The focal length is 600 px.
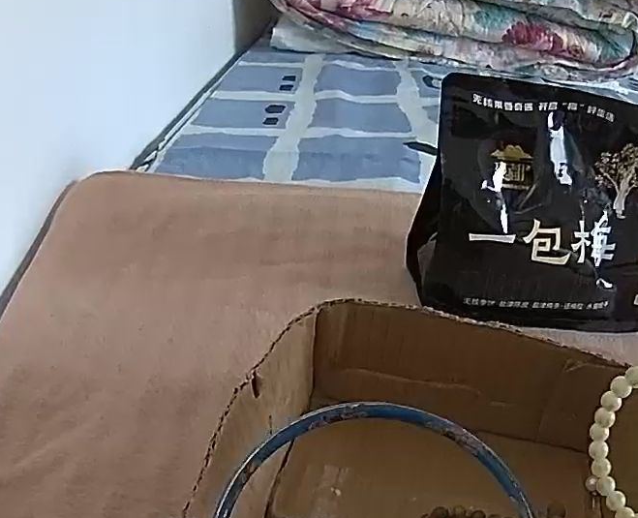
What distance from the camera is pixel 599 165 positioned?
35.8 centimetres

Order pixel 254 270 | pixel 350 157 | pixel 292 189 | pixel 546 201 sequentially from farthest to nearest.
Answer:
pixel 350 157 → pixel 292 189 → pixel 254 270 → pixel 546 201

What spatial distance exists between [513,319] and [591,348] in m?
0.06

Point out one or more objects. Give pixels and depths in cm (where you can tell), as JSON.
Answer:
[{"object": "blue bangle", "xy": [274, 458]}, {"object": "black snack bag", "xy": [574, 226], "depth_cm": 35.9}, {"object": "pale green bead bracelet", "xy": [602, 468]}, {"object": "tan blanket", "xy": [138, 313], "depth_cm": 36.5}]

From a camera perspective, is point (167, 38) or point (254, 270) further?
point (167, 38)

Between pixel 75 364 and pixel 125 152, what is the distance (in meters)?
0.34

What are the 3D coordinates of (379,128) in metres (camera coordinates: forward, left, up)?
(0.706, -0.069, 0.159)

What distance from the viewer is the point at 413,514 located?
244 mm

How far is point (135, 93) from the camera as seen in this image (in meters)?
0.62

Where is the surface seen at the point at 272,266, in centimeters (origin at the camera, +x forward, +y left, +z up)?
(41.5, 3.2, -0.5)

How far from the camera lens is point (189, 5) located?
2.470 feet

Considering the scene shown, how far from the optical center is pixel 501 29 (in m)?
1.00

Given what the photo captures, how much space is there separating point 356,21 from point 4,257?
31.16 inches

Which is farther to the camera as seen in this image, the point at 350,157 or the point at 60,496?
the point at 350,157

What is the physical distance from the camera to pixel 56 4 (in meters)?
0.42

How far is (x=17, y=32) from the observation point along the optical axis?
14.72 inches

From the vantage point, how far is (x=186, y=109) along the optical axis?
0.79m

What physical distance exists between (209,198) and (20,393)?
0.765 ft
